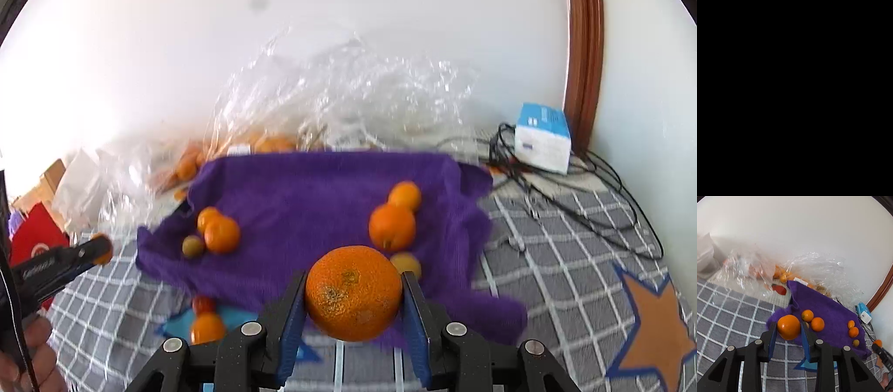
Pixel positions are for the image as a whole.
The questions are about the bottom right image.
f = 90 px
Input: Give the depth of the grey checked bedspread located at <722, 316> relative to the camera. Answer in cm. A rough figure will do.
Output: 15 centimeters
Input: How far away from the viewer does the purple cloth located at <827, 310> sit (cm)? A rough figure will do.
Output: 34 centimeters
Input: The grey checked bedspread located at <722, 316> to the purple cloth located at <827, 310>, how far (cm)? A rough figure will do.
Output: 35 centimeters
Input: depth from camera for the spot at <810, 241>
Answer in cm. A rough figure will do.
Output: 36 centimeters
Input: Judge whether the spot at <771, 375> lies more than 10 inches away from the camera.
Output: nope
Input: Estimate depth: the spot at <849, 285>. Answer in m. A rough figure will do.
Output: 0.40 meters
